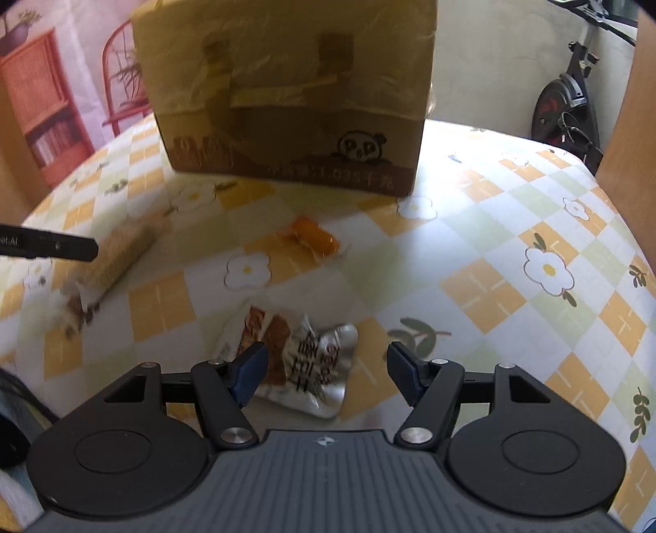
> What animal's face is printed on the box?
A panda's face is printed on the box.
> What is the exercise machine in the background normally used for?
Pedalling for indoor exercise
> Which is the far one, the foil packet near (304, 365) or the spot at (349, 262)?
spot at (349, 262)
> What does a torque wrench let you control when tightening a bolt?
How much turning force is applied
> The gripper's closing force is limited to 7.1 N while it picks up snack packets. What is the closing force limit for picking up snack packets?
7.1 N
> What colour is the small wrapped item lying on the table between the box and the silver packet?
The small wrapped item is orange.
